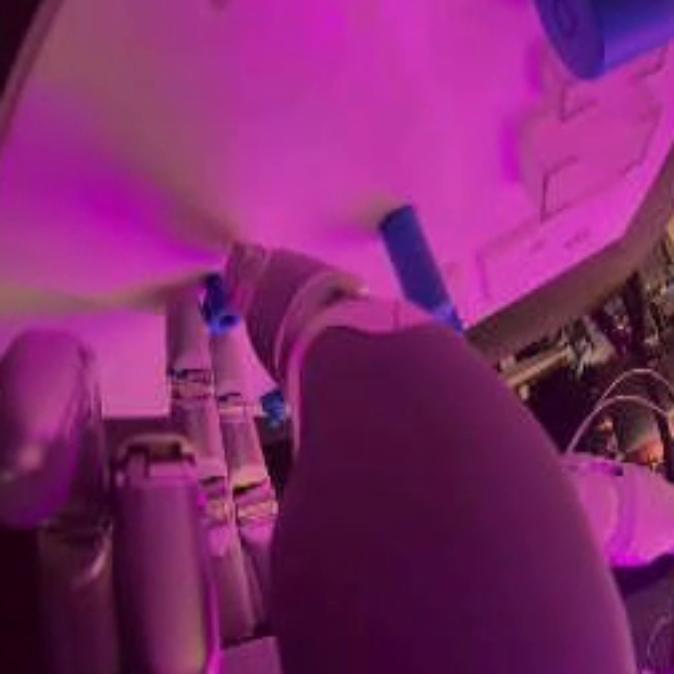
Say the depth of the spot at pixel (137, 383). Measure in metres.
0.176m.

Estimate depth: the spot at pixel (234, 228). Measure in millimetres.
122mm.

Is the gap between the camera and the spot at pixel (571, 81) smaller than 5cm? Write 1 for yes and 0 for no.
0

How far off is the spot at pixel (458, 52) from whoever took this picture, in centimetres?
10.1cm.

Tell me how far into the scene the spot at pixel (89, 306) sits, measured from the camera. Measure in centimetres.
11.3cm.

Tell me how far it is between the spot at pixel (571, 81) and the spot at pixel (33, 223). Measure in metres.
0.177m.

